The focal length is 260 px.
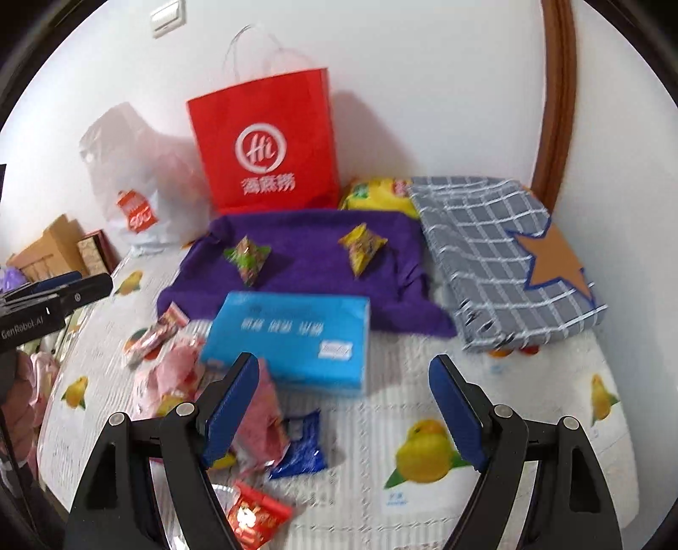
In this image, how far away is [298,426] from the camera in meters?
0.208

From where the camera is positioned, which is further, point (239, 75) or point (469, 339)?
point (239, 75)

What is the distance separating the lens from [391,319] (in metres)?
0.274

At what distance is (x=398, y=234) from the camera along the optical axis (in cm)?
38.1

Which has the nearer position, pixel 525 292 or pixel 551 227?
pixel 525 292

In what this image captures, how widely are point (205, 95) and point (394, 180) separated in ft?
1.227

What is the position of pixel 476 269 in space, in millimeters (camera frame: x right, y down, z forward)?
(170, -23, 303)

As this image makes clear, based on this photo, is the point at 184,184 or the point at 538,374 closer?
the point at 538,374

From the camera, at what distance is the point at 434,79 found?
349 millimetres

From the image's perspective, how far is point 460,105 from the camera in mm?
380

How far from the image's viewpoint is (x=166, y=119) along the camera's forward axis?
0.381 meters

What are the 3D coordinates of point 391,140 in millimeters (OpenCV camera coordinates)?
(93, -289, 447)

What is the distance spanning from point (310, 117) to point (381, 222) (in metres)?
0.200

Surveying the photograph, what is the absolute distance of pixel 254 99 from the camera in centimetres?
29.2

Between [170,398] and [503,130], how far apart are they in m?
0.699

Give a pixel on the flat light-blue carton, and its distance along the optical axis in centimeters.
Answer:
(293, 338), 22.0 centimeters

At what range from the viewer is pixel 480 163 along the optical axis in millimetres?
461

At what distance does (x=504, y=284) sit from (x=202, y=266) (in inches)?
17.24
